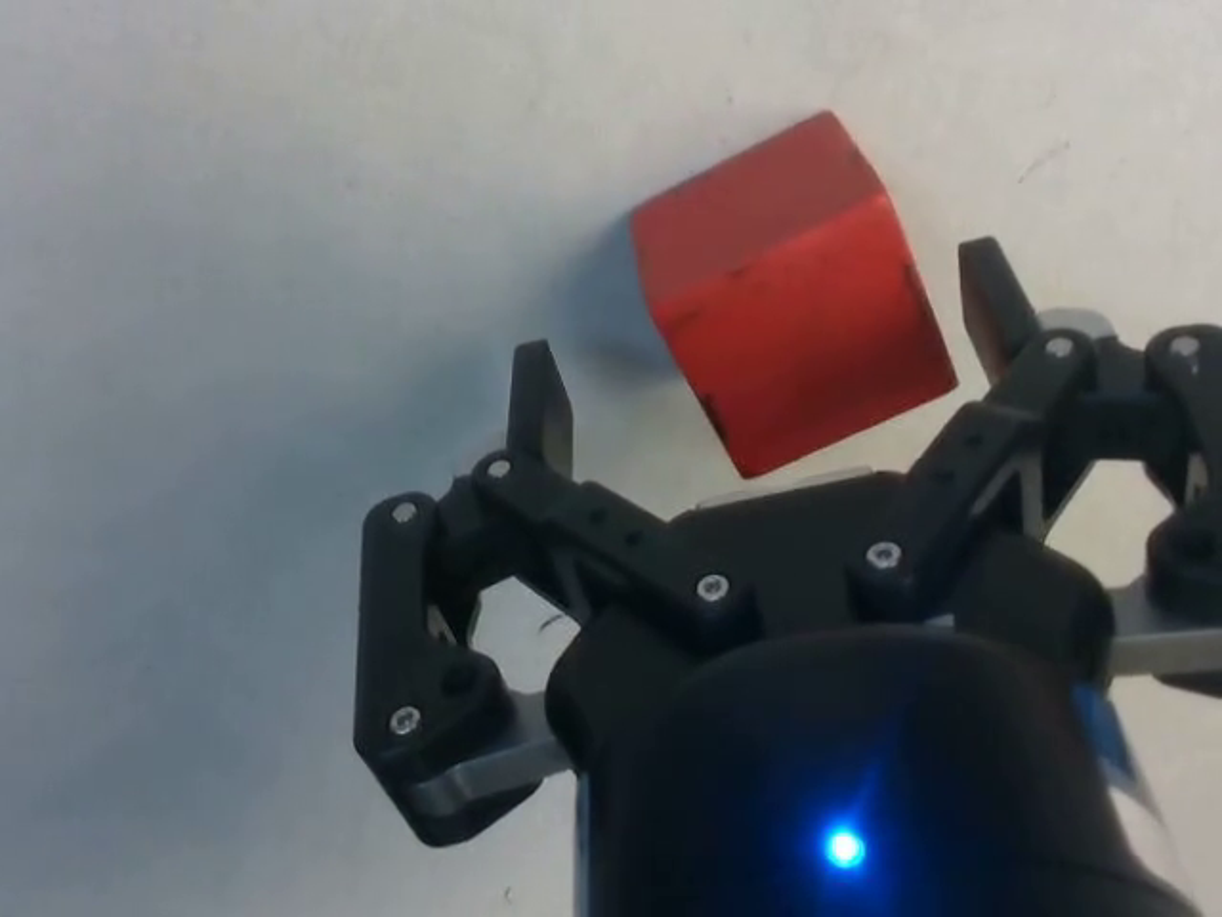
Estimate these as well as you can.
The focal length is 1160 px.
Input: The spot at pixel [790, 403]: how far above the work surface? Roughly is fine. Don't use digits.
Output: two inches
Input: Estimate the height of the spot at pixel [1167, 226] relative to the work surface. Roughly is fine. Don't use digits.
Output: zero inches
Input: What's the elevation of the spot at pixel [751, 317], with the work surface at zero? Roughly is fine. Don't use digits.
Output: two inches
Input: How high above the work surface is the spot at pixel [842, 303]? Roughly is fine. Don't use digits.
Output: two inches
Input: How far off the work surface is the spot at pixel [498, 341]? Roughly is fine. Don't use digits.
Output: zero inches
